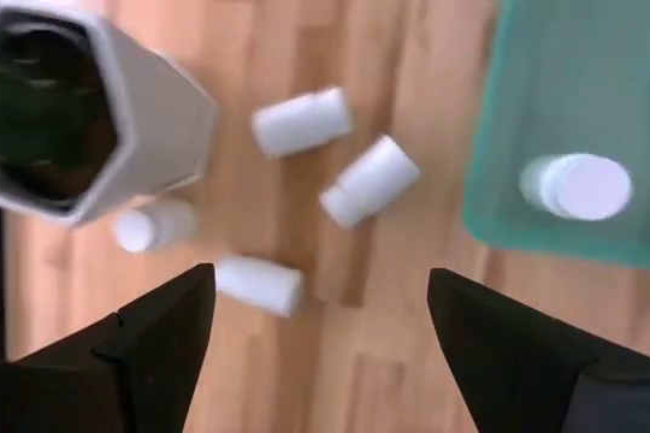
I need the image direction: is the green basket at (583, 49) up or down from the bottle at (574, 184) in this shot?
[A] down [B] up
B
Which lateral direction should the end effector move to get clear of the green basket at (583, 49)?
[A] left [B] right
A
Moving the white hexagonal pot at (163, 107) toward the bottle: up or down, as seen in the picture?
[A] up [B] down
B
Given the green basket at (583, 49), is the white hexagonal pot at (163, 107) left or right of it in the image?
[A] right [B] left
B
